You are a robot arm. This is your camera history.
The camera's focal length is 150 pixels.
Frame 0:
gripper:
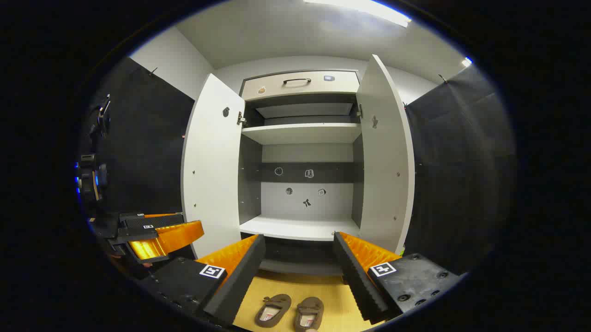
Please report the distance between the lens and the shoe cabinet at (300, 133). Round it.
The shoe cabinet at (300, 133) sits about 25 inches away.
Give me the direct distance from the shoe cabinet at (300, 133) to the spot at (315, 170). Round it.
It comes to 9 inches.
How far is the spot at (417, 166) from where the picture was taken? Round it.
Roughly 34 inches.
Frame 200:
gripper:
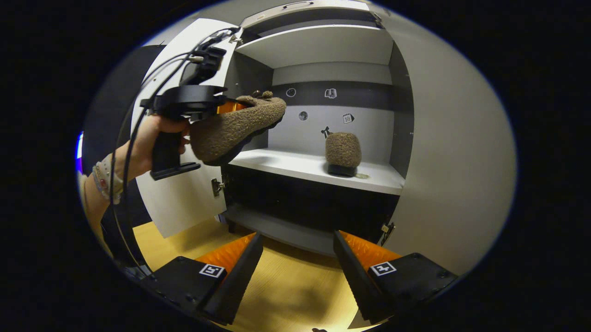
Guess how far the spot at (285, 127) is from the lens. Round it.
I'd estimate 23 inches.
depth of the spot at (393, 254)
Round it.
Depth: 3 inches.
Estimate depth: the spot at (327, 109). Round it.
19 inches.
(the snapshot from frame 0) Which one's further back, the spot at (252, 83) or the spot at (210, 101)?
My answer is the spot at (252, 83).
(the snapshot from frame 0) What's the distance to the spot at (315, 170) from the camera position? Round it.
Roughly 30 inches.
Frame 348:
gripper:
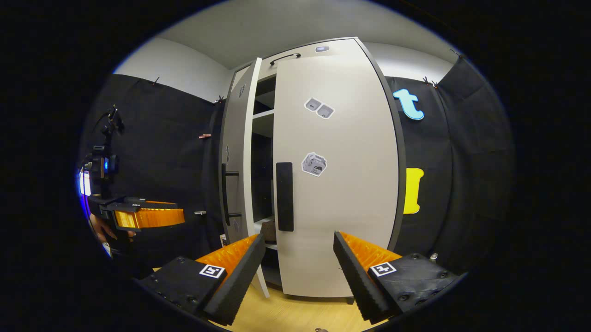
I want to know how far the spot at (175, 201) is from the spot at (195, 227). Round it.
Around 12 inches, point to point.
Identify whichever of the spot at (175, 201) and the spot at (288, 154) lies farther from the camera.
The spot at (175, 201) is the farther one.
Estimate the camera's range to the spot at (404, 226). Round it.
I'd say 27 inches.
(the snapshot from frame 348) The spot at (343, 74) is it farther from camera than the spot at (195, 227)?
No
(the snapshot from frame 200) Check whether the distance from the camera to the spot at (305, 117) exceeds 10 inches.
Yes
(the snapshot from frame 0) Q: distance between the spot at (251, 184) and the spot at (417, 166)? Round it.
approx 46 inches
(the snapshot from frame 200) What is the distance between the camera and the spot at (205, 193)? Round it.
The depth is 14 inches.
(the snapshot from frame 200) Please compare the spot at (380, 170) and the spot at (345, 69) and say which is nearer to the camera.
The spot at (380, 170).
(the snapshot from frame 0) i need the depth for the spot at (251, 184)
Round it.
27 inches, roughly.
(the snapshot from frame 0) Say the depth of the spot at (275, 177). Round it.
Around 31 inches.
